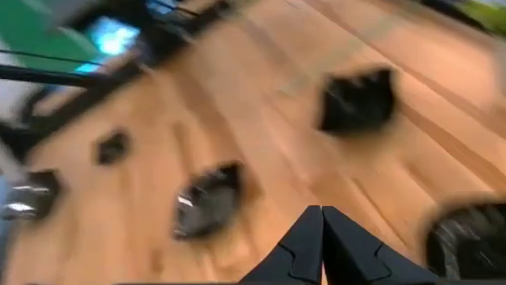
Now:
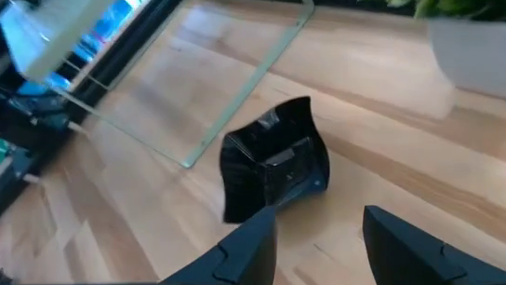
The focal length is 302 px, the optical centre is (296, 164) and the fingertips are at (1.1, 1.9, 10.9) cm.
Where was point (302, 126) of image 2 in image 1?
[381, 88]
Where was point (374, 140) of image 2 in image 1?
[432, 112]
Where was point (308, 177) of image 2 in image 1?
[372, 120]
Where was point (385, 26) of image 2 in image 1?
[464, 34]
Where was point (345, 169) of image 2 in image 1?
[405, 125]
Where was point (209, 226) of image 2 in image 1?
[293, 137]
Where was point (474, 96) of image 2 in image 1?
out of view
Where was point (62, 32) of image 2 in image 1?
out of view
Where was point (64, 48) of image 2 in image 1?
out of view
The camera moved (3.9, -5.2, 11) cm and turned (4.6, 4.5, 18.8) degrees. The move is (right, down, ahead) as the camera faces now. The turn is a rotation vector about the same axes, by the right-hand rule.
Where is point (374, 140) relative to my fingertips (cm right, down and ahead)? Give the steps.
Match in image 1: (432, 112)
Lens distortion: small
Without the rotation = (432, 112) rotated by (-4.6, -4.5, -18.8) degrees = (384, 102)
Parallax in y = 102 - 140 = -38 px
Pixels from centre = 102 - 164 = -62 px
Depth = (focal length * move down - pixels from centre * move ahead) / parallax = (302 * (-5.2) - (-62) * 11) / (-38) = (-1570.4 - (-682)) / (-38) = -888.4 / (-38) = 23.4 cm
Right of the camera = (x - centre x) * depth / focal length = (374 - 296) * 23.4 / 302 = 6.0 cm
Down from the camera = (y - centre y) * depth / focal length = (140 - 164) * 23.4 / 302 = -1.9 cm
Offset = (right, down, depth) - fingertips = (6.0, -1.9, 23.4) - (1.1, 1.9, 10.9) = (4.9, -3.8, 12.5) cm
Would the fingertips close on that exact spot? no
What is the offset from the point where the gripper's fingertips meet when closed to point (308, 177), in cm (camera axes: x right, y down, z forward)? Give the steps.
Match in image 1: (372, 120)
Lens distortion: small
Without the rotation = (372, 120) rotated by (-4.6, -4.5, -18.8) degrees = (333, 127)
Parallax in y = 127 - 177 = -50 px
Pixels from centre = 127 - 164 = -37 px
Depth = (focal length * move down - pixels from centre * move ahead) / parallax = (302 * (-5.2) - (-37) * 11) / (-50) = (-1570.4 - (-407)) / (-50) = -1163.4 / (-50) = 23.3 cm
Right of the camera = (x - centre x) * depth / focal length = (308 - 296) * 23.3 / 302 = 0.9 cm
Down from the camera = (y - centre y) * depth / focal length = (177 - 164) * 23.3 / 302 = 1.0 cm
Offset = (right, down, depth) - fingertips = (0.9, 1.0, 23.3) - (1.1, 1.9, 10.9) = (-0.2, -0.9, 12.4) cm
Would the fingertips close on that exact spot? no
